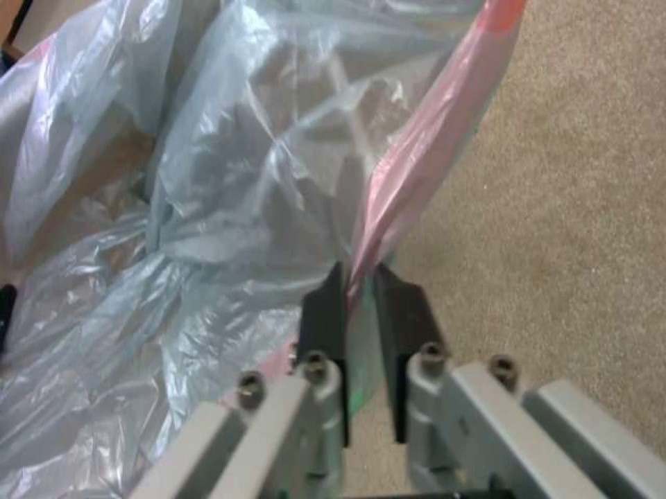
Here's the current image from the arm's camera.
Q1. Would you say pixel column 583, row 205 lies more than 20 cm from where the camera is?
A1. yep

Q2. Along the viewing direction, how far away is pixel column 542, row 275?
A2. approx. 39.7 cm

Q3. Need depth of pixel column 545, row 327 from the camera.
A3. approx. 38.6 cm

